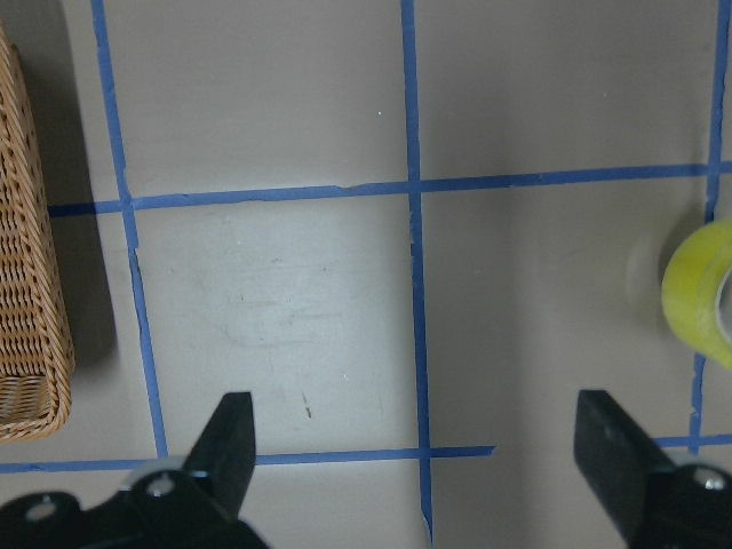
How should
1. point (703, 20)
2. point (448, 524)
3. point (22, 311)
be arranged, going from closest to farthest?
point (703, 20)
point (22, 311)
point (448, 524)

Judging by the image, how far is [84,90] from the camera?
1.398 feet

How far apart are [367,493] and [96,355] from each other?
274 millimetres

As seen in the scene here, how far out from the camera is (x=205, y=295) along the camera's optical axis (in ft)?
1.51

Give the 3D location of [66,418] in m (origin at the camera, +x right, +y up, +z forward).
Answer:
(-0.242, -0.114, 0.418)

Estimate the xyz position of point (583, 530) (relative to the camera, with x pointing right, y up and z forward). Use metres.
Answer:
(0.195, -0.241, 0.498)

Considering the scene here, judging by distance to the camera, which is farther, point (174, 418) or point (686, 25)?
point (174, 418)

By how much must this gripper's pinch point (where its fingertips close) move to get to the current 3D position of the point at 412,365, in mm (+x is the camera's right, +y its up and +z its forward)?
(21, -43, 309)

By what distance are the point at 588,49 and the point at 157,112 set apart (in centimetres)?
34.2

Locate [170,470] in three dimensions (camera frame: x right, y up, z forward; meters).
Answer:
(-0.041, -0.039, 0.106)

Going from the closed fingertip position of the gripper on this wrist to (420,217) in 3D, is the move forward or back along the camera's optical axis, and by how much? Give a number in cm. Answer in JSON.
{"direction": "forward", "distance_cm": 28.2}

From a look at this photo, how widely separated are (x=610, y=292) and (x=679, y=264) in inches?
2.22

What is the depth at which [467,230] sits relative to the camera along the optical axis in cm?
44.3

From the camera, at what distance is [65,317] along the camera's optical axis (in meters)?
0.45

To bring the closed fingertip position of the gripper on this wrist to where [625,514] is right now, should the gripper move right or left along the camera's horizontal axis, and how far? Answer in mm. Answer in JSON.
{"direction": "right", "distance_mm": 42}

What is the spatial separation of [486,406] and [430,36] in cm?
31.3

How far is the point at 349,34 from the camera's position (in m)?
0.41

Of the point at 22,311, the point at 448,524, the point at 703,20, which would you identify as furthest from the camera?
the point at 448,524

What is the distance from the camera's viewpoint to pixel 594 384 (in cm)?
46.8

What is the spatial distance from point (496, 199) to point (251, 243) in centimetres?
20.7

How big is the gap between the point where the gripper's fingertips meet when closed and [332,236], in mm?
299

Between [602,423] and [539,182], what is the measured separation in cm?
33.4

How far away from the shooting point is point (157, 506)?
0.09 meters

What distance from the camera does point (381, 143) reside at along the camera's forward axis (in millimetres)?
430

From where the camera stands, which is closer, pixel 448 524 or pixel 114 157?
pixel 114 157

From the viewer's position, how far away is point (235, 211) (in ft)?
1.46

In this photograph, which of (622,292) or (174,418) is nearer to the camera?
(622,292)
